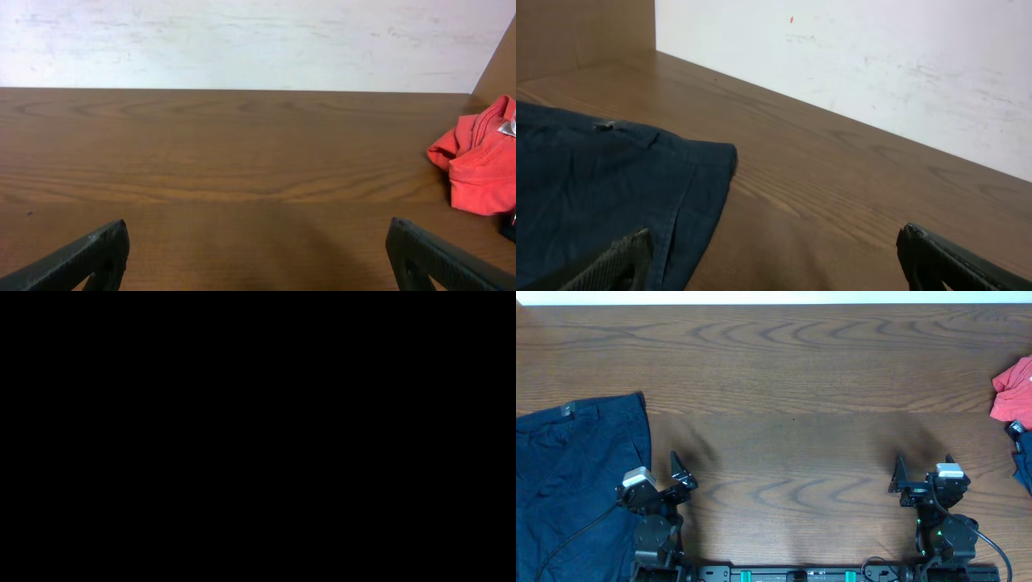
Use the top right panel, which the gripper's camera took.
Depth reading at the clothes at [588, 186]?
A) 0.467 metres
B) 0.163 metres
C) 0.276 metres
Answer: C)
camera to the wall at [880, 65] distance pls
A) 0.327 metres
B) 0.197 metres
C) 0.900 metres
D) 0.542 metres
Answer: D)
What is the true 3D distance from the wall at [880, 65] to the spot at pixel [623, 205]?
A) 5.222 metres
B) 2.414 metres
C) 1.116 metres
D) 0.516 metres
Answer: D)
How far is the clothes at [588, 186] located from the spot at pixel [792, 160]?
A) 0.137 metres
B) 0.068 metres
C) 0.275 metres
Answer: C)
